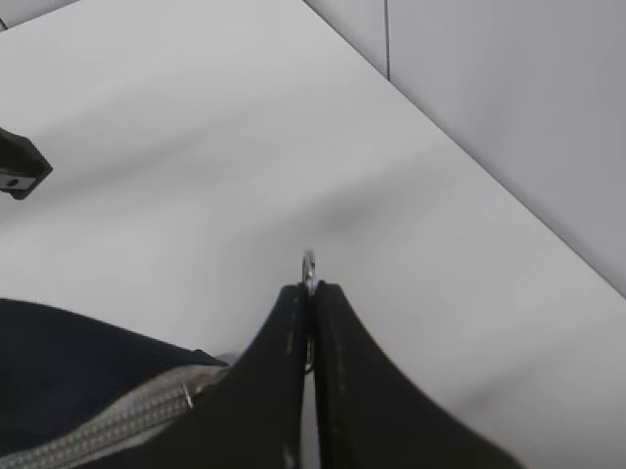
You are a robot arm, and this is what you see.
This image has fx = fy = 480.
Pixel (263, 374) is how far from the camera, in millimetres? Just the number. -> 79
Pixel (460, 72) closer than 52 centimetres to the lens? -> Yes
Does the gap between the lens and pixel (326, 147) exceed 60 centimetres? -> No
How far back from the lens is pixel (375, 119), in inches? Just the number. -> 16.5
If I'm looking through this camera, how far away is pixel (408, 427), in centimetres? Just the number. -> 6.4
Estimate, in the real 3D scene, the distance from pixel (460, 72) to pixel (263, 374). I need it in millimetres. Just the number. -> 331
